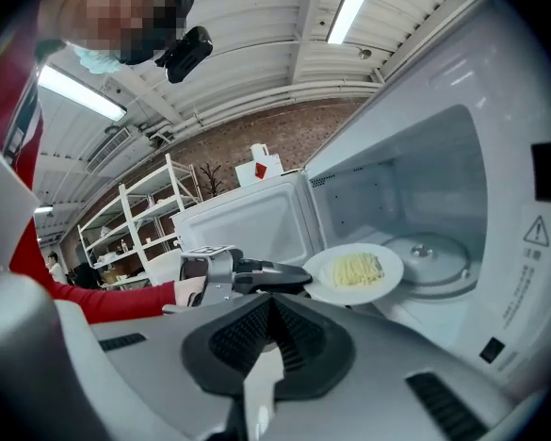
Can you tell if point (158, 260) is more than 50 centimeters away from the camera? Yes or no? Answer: Yes.
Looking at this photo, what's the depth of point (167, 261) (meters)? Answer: 1.185 meters.
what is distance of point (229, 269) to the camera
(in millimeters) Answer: 143 millimeters.
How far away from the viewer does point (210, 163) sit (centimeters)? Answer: 195.3 centimeters.
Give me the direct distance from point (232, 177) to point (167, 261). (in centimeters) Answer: 139.7 centimeters.
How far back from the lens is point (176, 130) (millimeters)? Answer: 1551 millimeters.
